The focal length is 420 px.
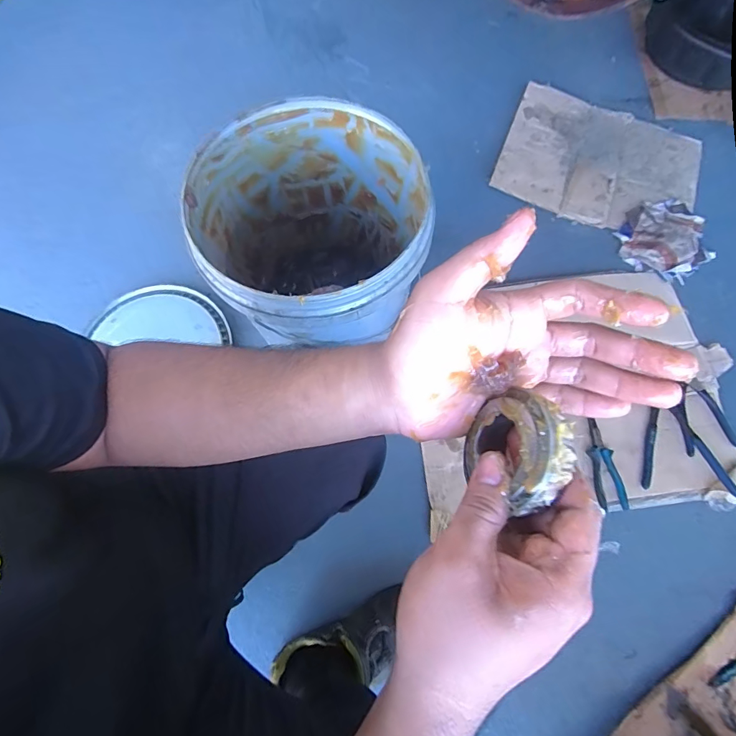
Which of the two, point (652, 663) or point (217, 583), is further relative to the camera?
point (652, 663)

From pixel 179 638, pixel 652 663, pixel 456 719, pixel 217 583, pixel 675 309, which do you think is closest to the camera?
pixel 456 719

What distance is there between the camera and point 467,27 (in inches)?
47.07

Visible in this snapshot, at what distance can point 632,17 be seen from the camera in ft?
3.968

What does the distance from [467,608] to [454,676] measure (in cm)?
2.9

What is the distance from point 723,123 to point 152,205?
58.19 inches

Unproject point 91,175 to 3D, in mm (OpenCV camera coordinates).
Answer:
(-661, -459, 1005)

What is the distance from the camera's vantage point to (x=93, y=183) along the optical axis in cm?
99.1

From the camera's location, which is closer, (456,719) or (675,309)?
(456,719)

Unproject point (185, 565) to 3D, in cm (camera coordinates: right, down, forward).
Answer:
(-16.4, 17.8, 37.9)

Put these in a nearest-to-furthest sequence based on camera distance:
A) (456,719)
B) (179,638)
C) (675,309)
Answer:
(456,719) < (179,638) < (675,309)

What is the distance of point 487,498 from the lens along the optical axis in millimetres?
213

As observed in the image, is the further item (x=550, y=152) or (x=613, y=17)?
(x=613, y=17)

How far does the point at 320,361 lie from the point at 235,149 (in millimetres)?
471

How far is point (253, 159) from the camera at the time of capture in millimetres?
616

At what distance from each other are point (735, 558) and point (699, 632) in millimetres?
151

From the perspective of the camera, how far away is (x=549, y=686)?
65.2cm

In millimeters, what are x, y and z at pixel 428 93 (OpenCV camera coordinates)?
(161, -727, 1109)

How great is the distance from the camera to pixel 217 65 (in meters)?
1.155

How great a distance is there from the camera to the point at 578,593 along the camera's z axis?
184 mm

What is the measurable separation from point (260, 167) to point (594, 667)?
3.040 feet

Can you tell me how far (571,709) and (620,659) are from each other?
0.109 metres

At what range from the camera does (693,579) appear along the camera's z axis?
71.0 cm
